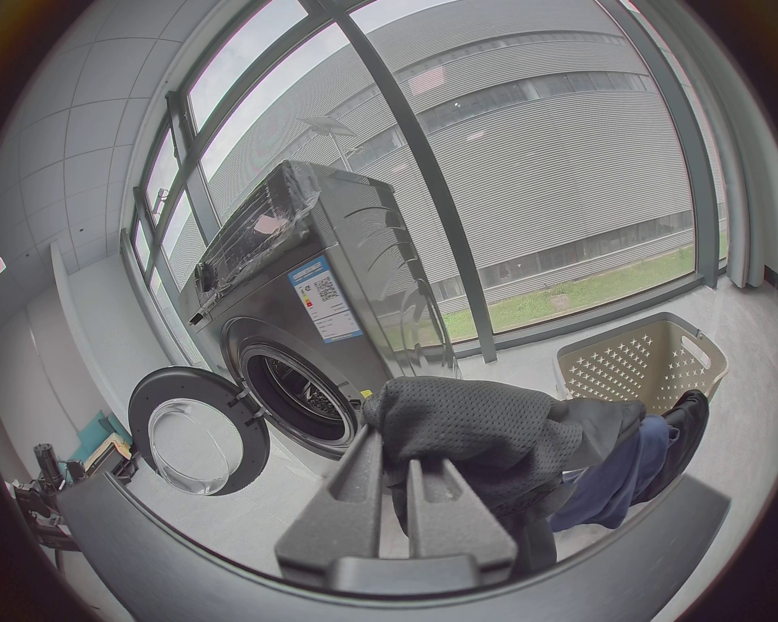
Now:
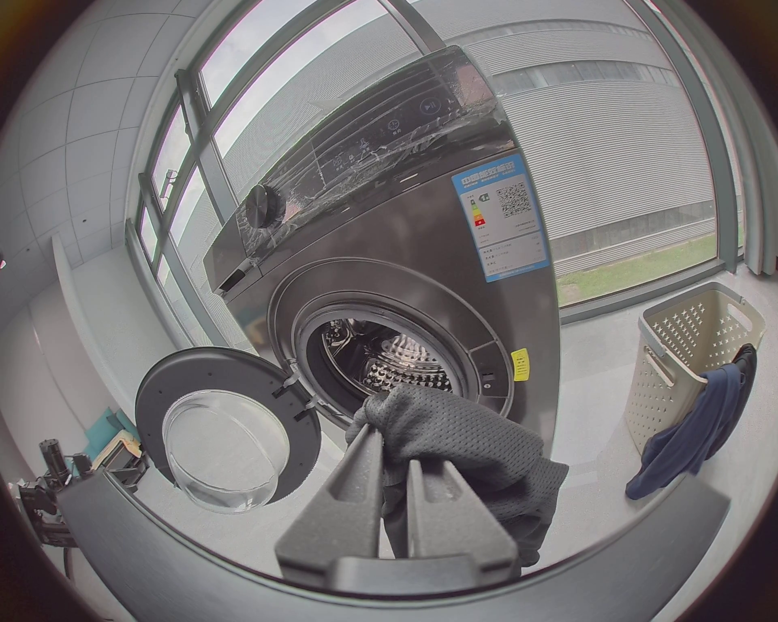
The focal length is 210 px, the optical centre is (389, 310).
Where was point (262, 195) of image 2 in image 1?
[201, 269]
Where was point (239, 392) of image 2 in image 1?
[204, 401]
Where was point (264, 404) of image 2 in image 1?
[222, 412]
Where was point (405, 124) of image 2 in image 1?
[257, 239]
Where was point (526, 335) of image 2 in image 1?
[363, 380]
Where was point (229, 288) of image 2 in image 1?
[195, 323]
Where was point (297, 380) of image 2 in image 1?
[247, 394]
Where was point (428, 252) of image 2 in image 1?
[289, 320]
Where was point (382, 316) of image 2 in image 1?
[282, 357]
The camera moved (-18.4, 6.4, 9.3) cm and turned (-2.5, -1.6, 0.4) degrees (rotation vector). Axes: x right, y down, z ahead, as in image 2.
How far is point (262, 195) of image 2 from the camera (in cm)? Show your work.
In image 1: (201, 269)
Lens distortion: too large to triangulate
Depth by eye: about 22.4 cm
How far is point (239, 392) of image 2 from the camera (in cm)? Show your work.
In image 1: (204, 401)
Lens distortion: too large to triangulate
Depth by eye: about 36.2 cm
